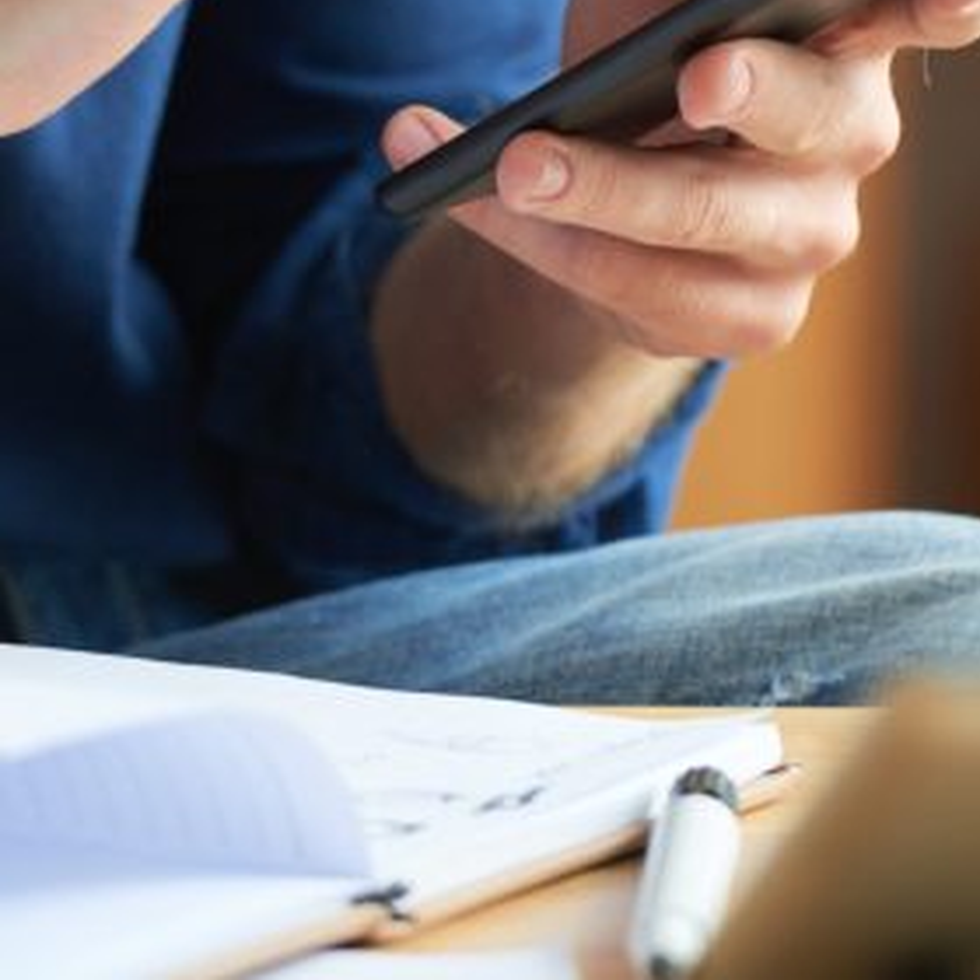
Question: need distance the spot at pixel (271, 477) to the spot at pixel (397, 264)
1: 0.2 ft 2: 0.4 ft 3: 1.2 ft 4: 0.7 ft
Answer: 1

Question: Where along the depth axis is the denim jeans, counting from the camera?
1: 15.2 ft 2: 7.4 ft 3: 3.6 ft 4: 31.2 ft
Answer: 3

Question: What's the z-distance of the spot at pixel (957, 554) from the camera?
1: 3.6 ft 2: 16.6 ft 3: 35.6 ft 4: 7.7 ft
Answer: 1

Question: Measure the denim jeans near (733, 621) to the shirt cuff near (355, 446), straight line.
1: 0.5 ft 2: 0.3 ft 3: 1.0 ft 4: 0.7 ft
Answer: 4

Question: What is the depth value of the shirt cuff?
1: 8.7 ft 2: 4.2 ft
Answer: 2

